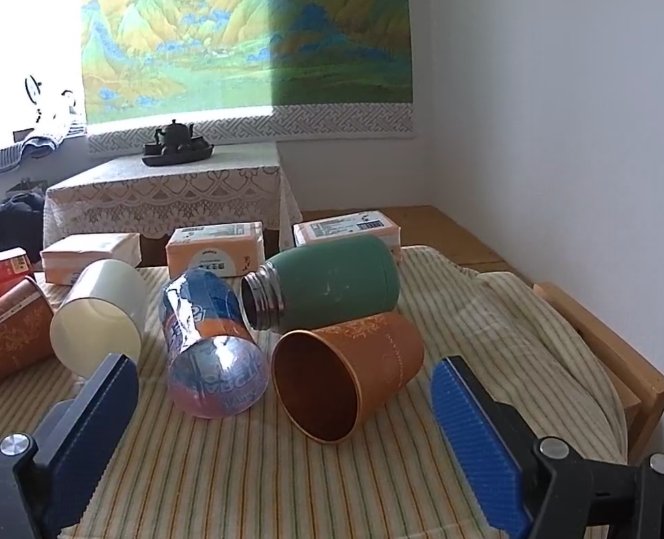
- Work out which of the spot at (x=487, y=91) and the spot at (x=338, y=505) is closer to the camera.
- the spot at (x=338, y=505)
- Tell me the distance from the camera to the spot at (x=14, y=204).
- 118.0 centimetres
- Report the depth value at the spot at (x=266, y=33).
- 153.4 centimetres
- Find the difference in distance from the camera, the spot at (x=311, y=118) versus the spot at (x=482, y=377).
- 141.4 centimetres
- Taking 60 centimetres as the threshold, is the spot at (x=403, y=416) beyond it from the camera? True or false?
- false
